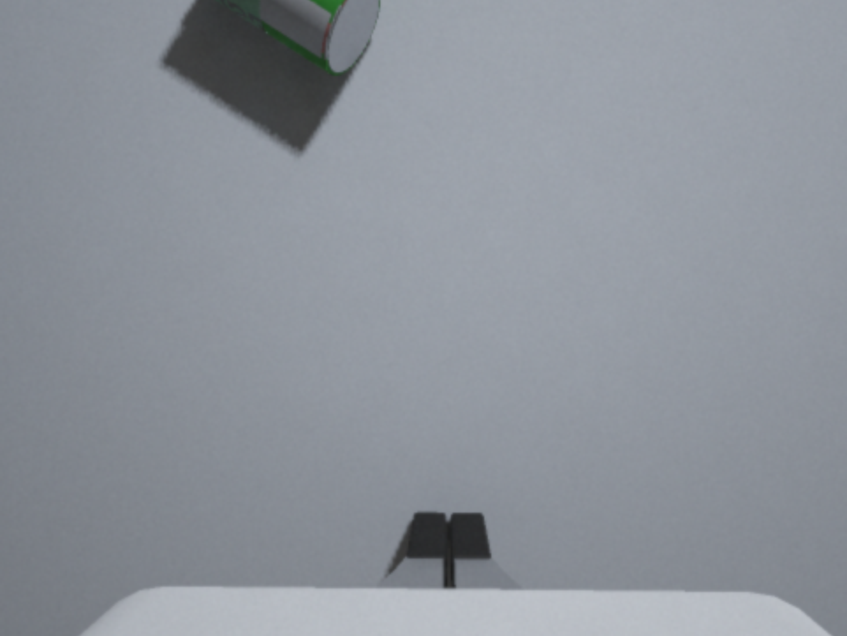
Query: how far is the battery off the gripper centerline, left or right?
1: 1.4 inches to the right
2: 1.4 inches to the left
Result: 2
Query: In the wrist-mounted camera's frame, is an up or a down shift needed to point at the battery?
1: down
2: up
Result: 2
